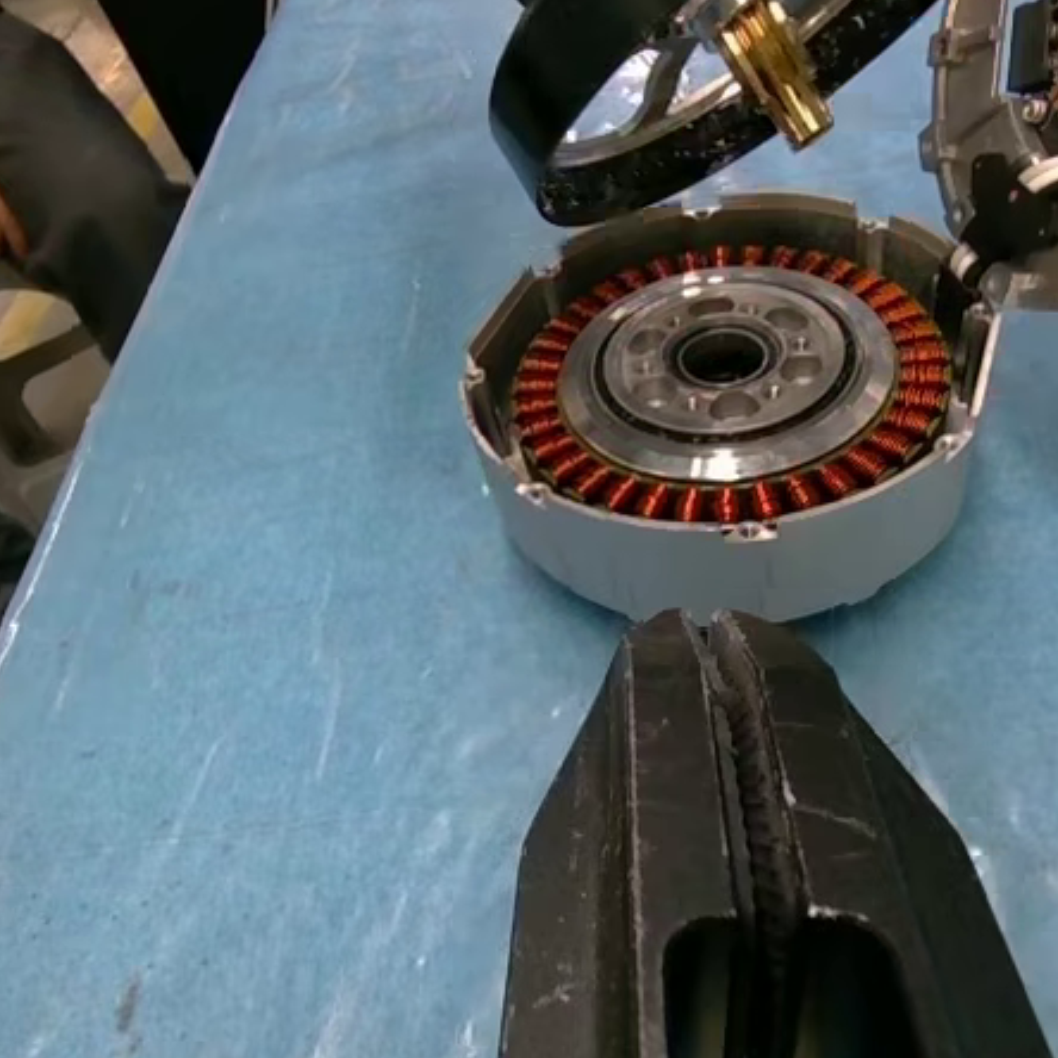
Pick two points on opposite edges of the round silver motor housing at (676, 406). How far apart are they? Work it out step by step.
Real size ≈ 8.6 cm
Edges: (465, 406), (980, 406)
Size in the image = 980 − 465 = 515 px
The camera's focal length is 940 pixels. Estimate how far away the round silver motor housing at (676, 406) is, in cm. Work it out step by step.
Distance from the camera = focal length × real size / size in the image = 940 × 8.6 / 515 = 15.7 cm
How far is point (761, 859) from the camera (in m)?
0.065
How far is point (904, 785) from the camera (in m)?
0.070
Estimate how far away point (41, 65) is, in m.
0.875
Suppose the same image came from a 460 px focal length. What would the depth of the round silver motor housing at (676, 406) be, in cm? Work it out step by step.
Distance from the camera = focal length × real size / size in the image = 460 × 8.6 / 515 = 7.7 cm
